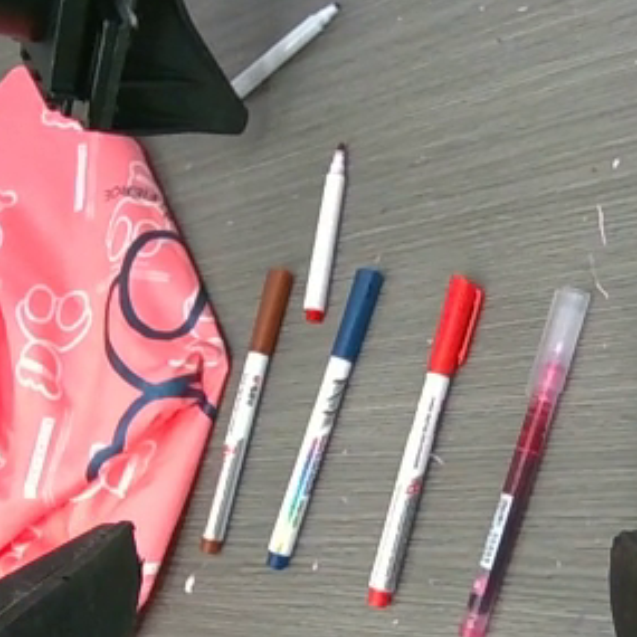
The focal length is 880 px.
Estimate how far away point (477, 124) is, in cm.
38.2
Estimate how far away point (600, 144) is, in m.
0.35
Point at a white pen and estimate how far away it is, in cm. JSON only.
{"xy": [314, 25], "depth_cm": 44.0}
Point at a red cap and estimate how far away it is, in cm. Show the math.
Pixel: (463, 298)
Edges: (443, 375), (469, 280)
Size in the image = √((469 − 443)² + (375 − 280)²) = 98 px
Actual size ≈ 4.0 cm
Depth = focal length × actual size ÷ size in the image = 880 × 4.0 ÷ 98 = 35.9 cm
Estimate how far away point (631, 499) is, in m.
0.32
